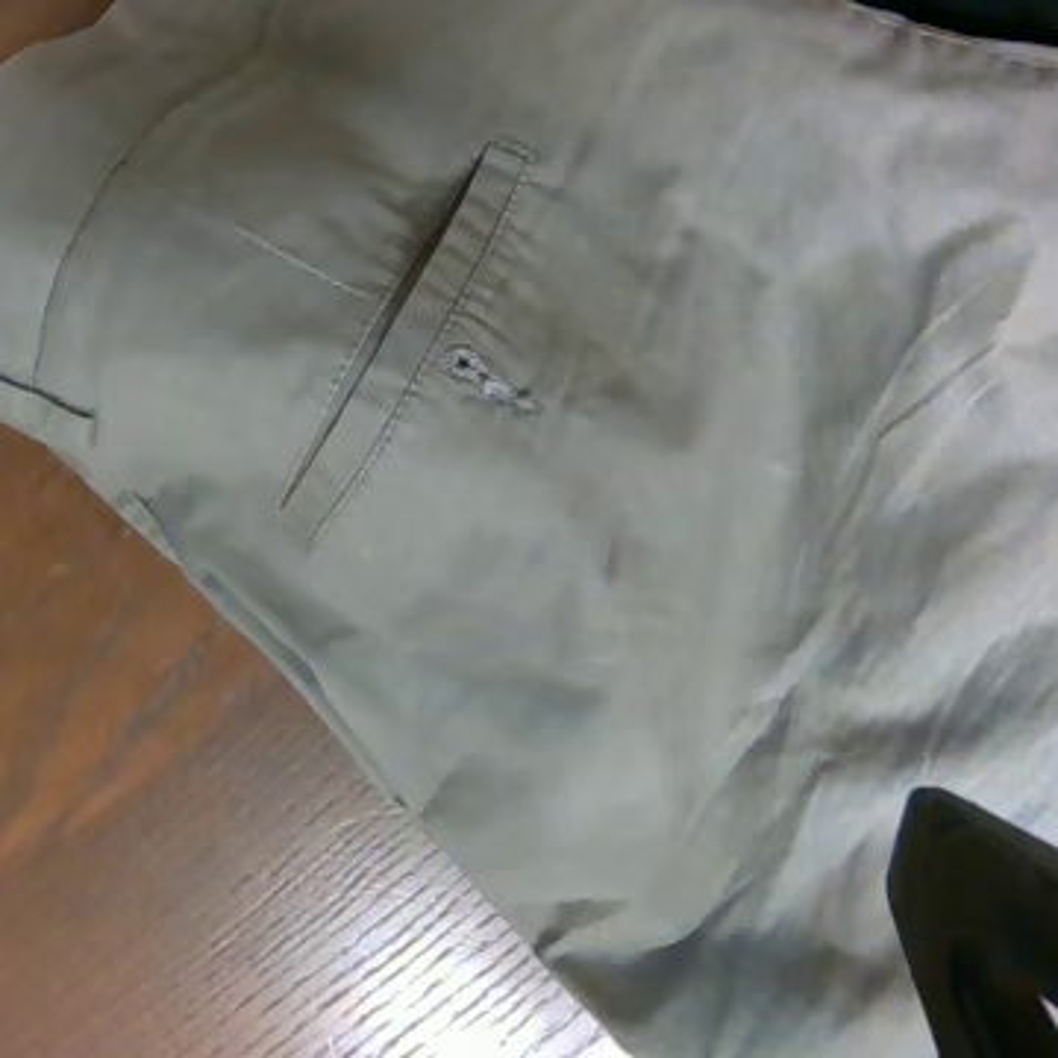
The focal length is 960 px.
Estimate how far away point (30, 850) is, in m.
0.292
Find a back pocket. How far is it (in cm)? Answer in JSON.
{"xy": [427, 295], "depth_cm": 21.6}
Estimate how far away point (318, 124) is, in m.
0.229
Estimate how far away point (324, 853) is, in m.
0.287
